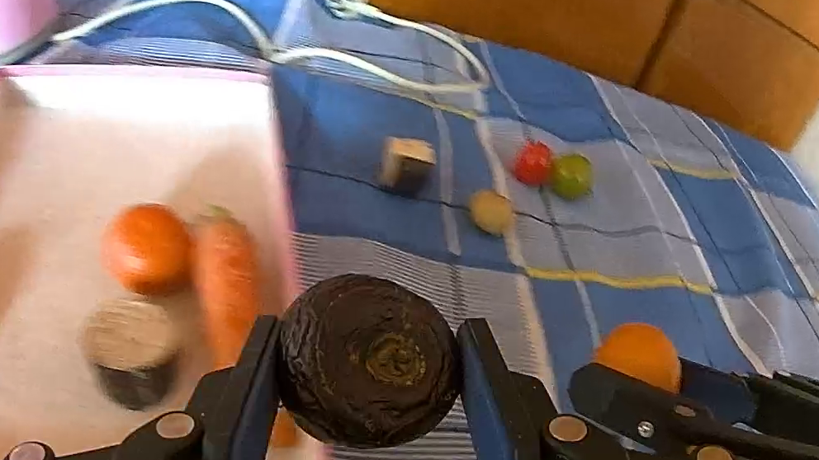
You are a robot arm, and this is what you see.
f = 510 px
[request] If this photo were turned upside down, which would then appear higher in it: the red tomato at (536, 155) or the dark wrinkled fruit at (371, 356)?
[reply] the dark wrinkled fruit
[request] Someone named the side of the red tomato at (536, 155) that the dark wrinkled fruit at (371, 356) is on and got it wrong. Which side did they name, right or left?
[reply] right
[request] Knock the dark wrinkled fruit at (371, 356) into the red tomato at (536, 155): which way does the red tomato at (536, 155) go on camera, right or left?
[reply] right
